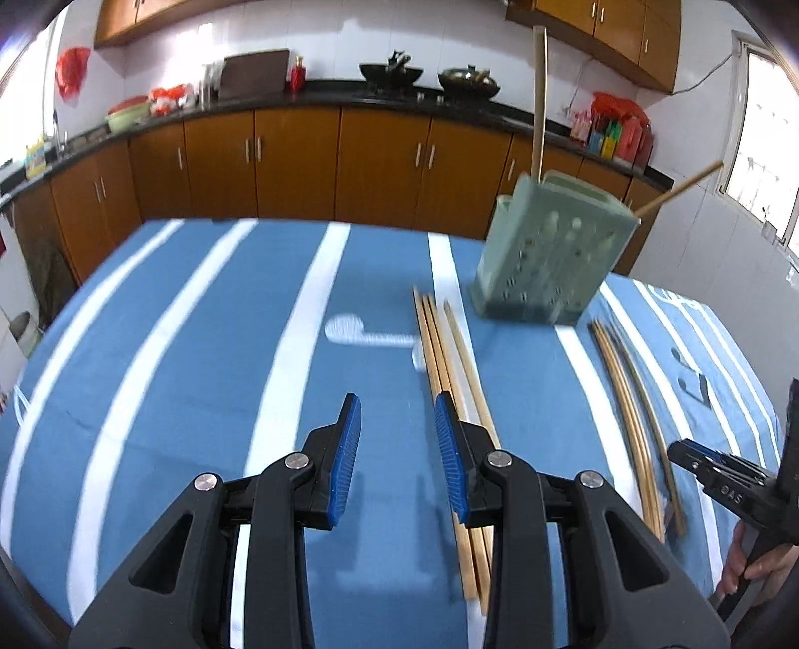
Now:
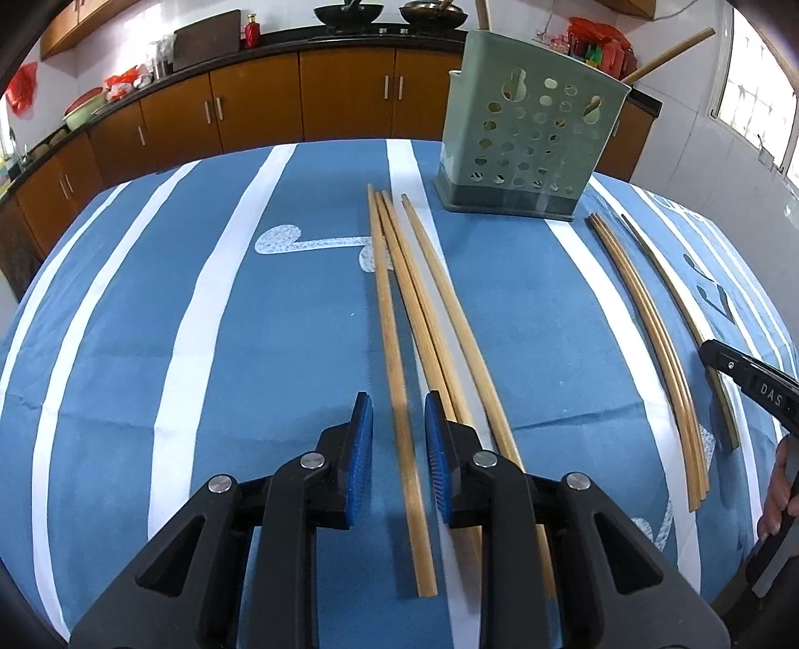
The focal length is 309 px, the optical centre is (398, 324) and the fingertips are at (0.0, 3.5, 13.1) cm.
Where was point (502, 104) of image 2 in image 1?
[536, 239]
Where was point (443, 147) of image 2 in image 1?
[481, 261]
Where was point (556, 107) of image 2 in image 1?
[577, 240]
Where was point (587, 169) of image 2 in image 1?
[594, 286]
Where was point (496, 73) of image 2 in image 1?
[536, 216]
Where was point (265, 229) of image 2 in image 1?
[332, 315]
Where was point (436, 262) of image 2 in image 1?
[469, 364]
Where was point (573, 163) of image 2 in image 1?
[583, 283]
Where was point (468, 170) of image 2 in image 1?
[501, 289]
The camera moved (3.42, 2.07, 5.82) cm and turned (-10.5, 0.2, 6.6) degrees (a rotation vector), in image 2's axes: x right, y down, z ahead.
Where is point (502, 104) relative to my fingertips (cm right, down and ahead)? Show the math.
Match in image 1: (536, 239)
Lens distortion: too large to triangulate
Depth by eye ≈ 15.6 cm
Right of the camera ≈ 6.8 cm
Down from the camera ≈ -14.4 cm
From the fingertips = (right, down, depth) − fingertips = (6.8, -14.4, 15.6) − (0.0, 3.5, 13.1) = (6.8, -17.9, 2.5) cm
Between the fingers? no
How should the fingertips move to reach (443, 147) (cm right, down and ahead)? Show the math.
Match in image 1: (481, 261)
Lens distortion: too large to triangulate
Depth by eye ≈ 22.3 cm
Right of the camera ≈ 3.7 cm
Down from the camera ≈ -14.6 cm
From the fingertips = (right, down, depth) − fingertips = (3.7, -14.6, 22.3) − (0.0, 3.5, 13.1) = (3.7, -18.1, 9.2) cm
Between the fingers? no
